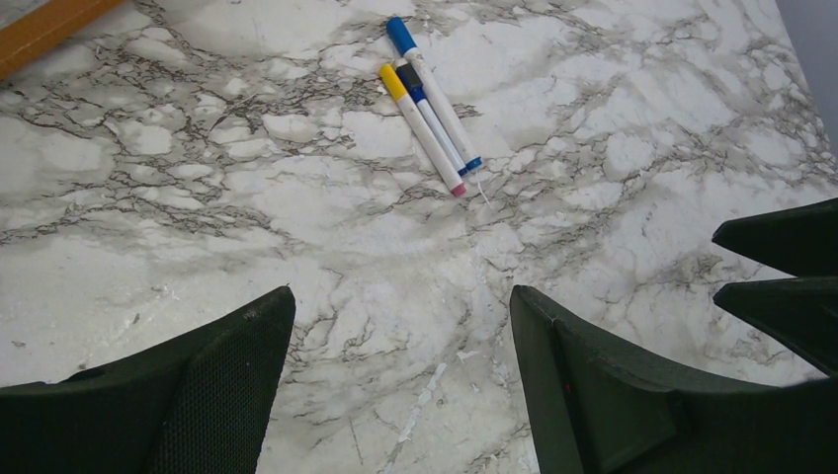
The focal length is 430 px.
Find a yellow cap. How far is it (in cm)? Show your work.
Location: (391, 79)
Opposite edges: (383, 66), (401, 97)
Apparent size = √((401 − 383)² + (97 − 66)²) = 36 px
True size ≈ 2.9 cm
Distance from the camera = focal length × true size ÷ apparent size = 430 × 2.9 ÷ 36 = 34.6 cm
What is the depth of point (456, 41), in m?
0.393
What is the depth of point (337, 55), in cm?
34.6
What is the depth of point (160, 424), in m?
0.072
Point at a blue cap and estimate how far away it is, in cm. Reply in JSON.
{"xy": [396, 30], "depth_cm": 35.8}
